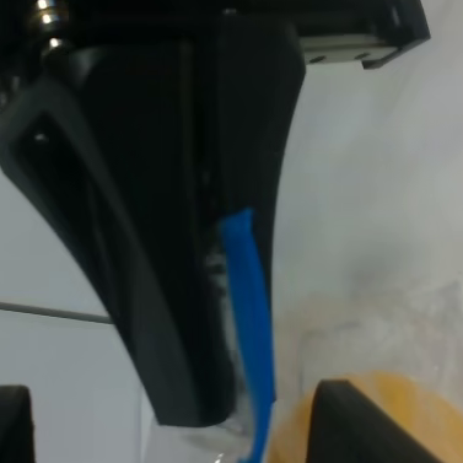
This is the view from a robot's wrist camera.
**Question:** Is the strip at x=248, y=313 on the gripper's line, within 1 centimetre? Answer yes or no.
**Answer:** no

